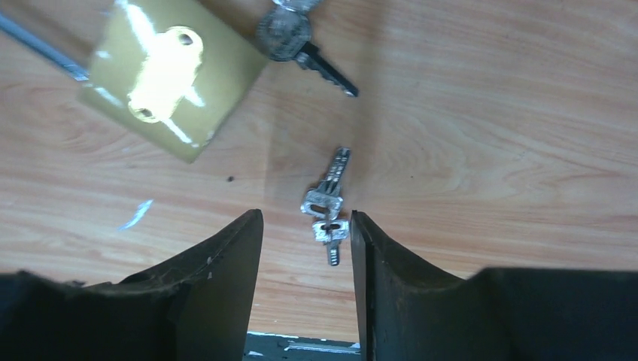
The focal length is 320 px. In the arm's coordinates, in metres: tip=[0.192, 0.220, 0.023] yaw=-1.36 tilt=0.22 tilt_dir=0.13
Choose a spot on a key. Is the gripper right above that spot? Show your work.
Key: at (322, 199)
Spot straight below the gripper: (303, 198)
Gap right in the picture ≈ 0.009 m
Gap up in the picture ≈ 0.000 m
Picture right, in the arm's axes = (cos(yaw), sin(yaw)) = (cos(-1.36), sin(-1.36)) = (0.209, -0.978)
Picture up, in the arm's axes = (-sin(yaw), cos(yaw)) = (0.978, 0.209)
Move = gap right × picture right + gap up × picture up = 0.009 × (0.209, -0.978) + 0.000 × (0.978, 0.209) = (0.002, -0.009) m
New position = tip + move = (0.192, 0.220) + (0.002, -0.009) = (0.194, 0.211) m
Length of the move = √(0.002² + (-0.009)²) = 0.009 m
Lined up (within 0.02 m)? 0.009 < 0.02, so yes
